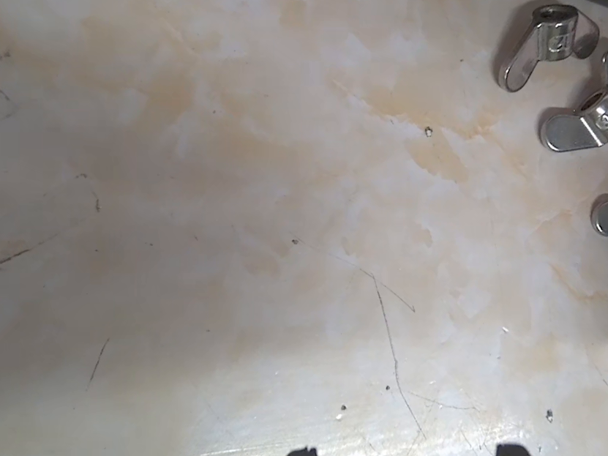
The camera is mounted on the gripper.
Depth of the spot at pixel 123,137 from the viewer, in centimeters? 16.7 cm.
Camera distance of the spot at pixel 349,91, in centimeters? 17.9 cm.
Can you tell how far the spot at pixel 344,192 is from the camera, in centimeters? 17.9 cm.
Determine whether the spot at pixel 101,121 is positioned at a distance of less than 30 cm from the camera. Yes.
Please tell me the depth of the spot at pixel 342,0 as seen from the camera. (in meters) 0.179 m.
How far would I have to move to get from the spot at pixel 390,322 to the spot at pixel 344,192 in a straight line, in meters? 0.049 m.
